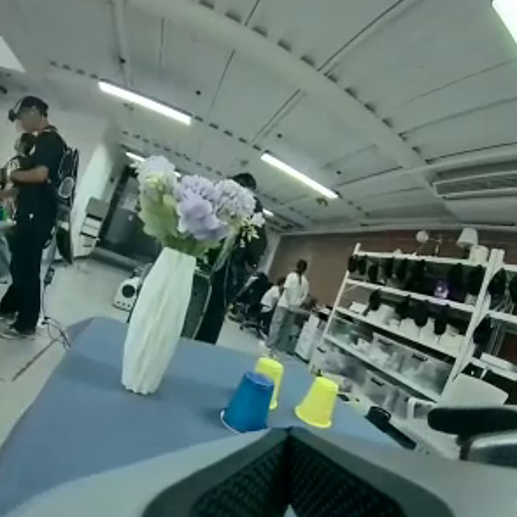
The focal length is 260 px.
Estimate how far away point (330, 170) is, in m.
3.781
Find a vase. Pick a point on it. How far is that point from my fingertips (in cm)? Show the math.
Where the fingertips would meet: pixel (300, 421), depth ≈ 11.0 cm
Vase: pixel (155, 330), depth ≈ 33.2 cm
Forward = object depth - fingertip depth = 33.2 - 11.0 = 22.2 cm
Right of the fingertips ≈ -17.8 cm
Down from the fingertips ≈ -1.2 cm
Total distance = sqrt(forward^2 + right^2 + down^2) = sqrt(22.2^2 + (-17.8)^2 + (-1.2)^2) = 28.5 cm
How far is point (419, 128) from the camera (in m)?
2.156
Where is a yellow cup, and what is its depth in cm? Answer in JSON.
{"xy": [314, 410], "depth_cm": 46.5}
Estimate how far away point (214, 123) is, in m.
3.405
